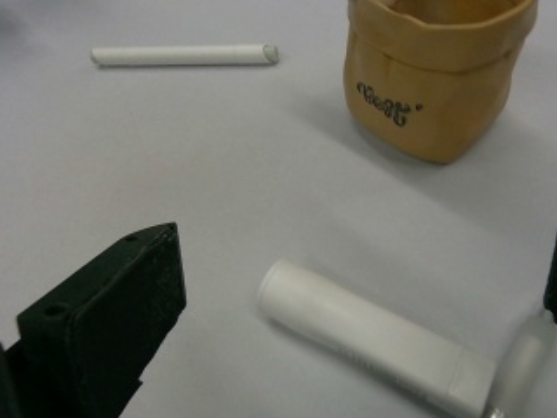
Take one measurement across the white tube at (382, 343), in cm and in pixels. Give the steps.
Physical size ≈ 8.6 cm
Edges: (262, 283), (487, 395)
Size in pixels = √((487 - 262)² + (395 - 283)²) = 251 px
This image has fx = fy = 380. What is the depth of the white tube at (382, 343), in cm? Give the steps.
Distance from the camera = focal length × physical size / size in pixels = 380 × 8.6 / 251 = 13.0 cm
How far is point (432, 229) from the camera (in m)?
0.175
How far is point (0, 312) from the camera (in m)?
0.182
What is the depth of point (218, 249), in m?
0.184
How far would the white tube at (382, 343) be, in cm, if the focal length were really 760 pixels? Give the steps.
Distance from the camera = focal length × physical size / size in pixels = 760 × 8.6 / 251 = 26.0 cm
